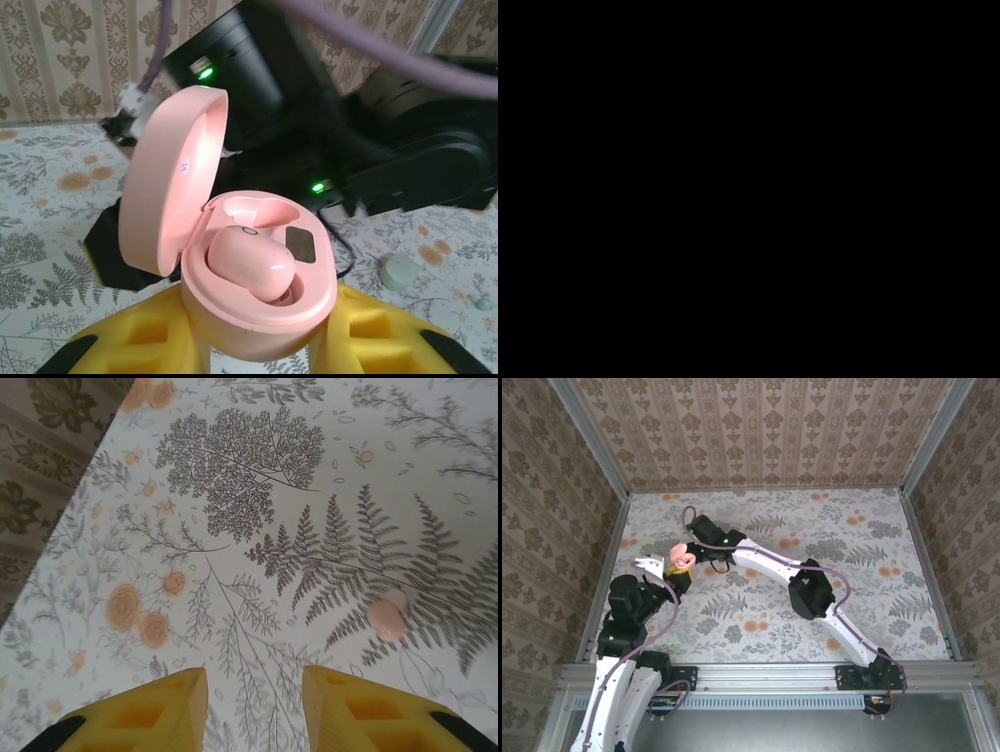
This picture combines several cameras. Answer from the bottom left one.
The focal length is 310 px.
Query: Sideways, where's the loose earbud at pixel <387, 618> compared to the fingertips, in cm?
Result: 7.4 cm right.
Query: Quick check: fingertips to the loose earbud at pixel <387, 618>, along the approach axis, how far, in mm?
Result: About 68 mm.
